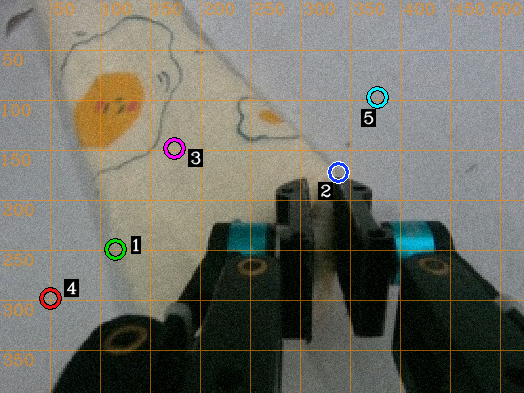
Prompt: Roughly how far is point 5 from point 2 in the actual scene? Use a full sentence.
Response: Taking depth into account, point 5 and point 2 are 3.7 centimeters apart.

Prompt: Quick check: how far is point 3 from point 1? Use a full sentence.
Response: Point 3 and point 1 are 4.6 centimeters apart.

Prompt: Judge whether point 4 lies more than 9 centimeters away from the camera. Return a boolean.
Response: true

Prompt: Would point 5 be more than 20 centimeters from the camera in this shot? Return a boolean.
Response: false

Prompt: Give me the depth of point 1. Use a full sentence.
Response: Measured from the camera, point 1 is 14.1 centimeters away.

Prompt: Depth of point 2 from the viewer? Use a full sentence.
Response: The camera depth at point 2 is 13.0 centimeters.

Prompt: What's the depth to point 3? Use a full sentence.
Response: The range from the camera to point 3 is 14.8 centimeters.

